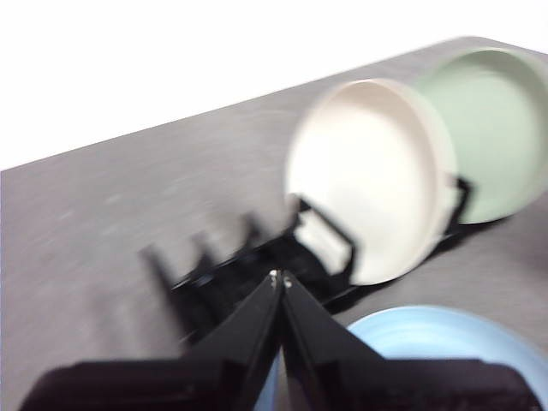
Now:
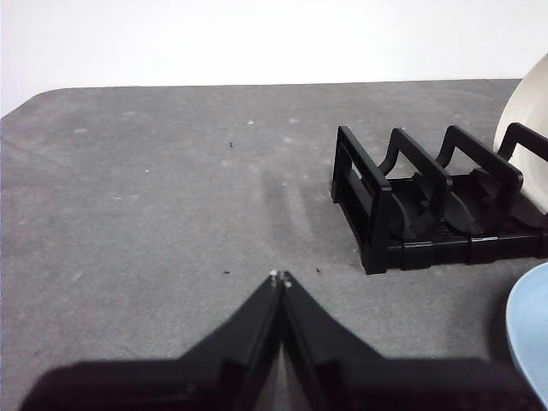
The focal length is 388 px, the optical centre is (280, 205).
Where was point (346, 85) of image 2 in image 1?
[164, 127]
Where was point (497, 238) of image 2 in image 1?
hidden
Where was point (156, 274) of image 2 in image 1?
out of view
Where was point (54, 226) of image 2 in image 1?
out of view
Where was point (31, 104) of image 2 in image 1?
out of view
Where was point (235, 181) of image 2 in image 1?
[57, 314]
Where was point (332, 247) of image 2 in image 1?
hidden
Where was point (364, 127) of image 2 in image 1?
[186, 187]
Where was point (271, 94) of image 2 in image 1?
[84, 163]
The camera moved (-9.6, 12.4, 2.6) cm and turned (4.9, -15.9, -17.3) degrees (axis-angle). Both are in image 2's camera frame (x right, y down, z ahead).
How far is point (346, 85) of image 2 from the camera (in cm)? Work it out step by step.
In image 1: (164, 127)
Lens distortion: small
Without the rotation = (164, 127) rotated by (-4.9, 15.9, 17.3) degrees = (296, 149)
Parallax in y = 149 - 85 = 64 px
Pixels from centre = 149 - 205 = -56 px
Depth = (focal length * move down - pixels from centre * move ahead) / parallax = (388 * 12.4 - (-56) * 2.6) / 64 = (4811.2 - (-145.6)) / 64 = 4956.8 / 64 = 77.5 cm
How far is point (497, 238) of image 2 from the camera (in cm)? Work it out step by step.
In image 1: hidden, so can't triangulate
Estimated depth ≈ 31.2 cm
